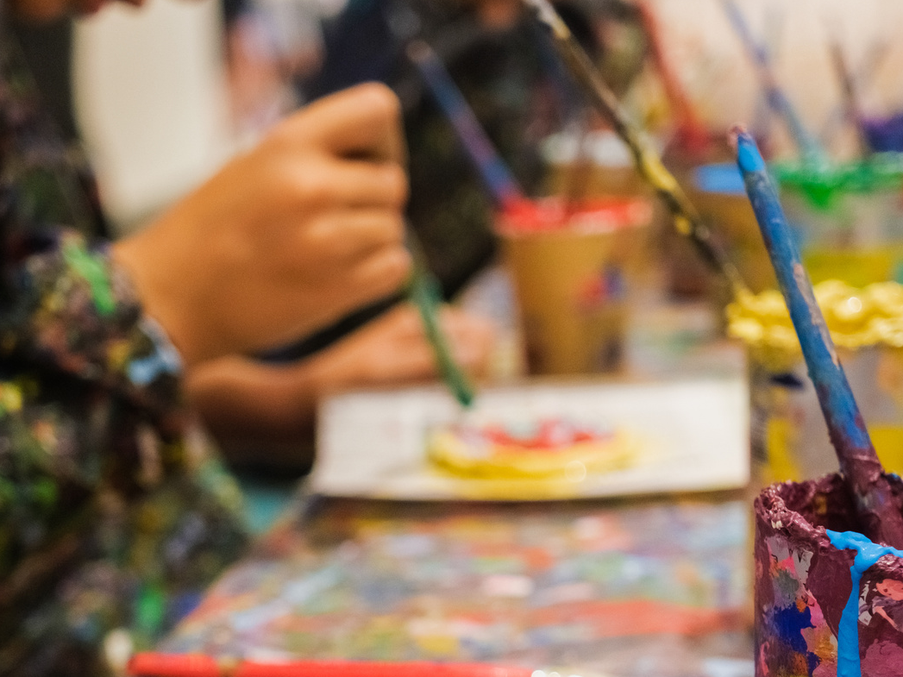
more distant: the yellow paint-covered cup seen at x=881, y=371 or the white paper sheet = The white paper sheet.
